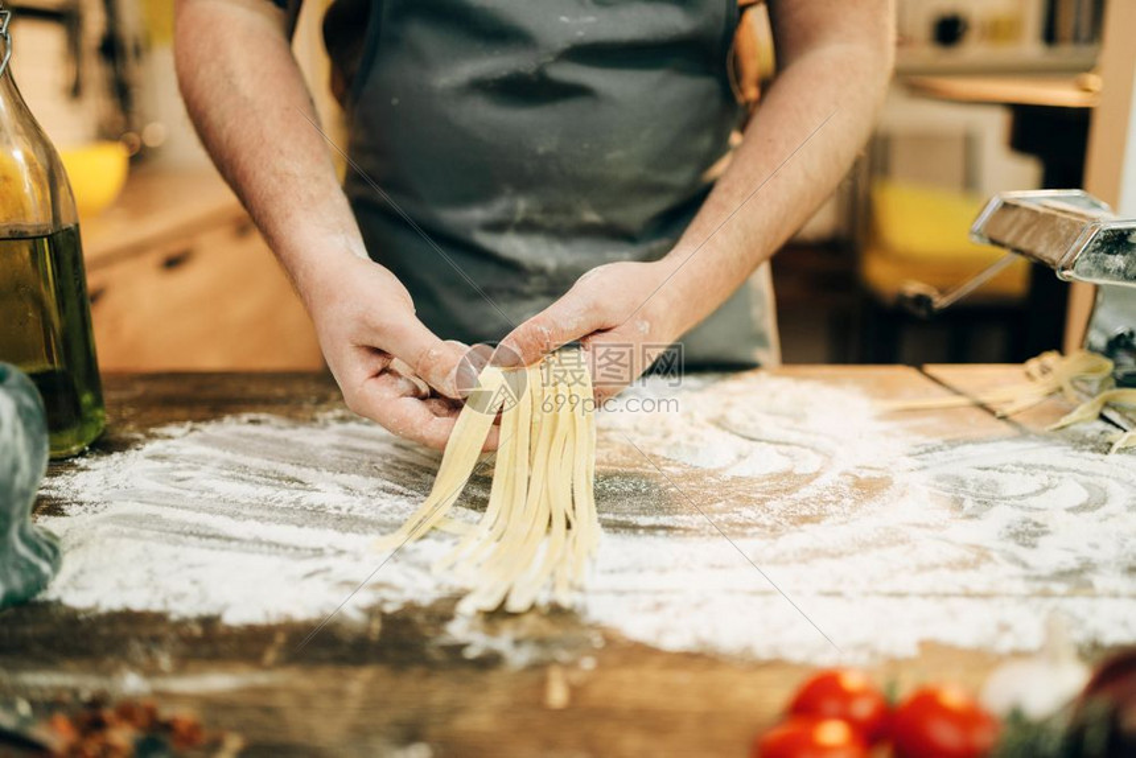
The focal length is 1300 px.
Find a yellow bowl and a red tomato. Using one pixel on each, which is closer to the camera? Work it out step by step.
Yellow bowl: at (95, 174), depth ≈ 168.7 cm
Red tomato: at (844, 701), depth ≈ 63.4 cm
Depths: 63.4 < 168.7
Closer: red tomato
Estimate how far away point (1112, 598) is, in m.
0.746
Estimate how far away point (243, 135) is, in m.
1.024
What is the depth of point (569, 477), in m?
0.878
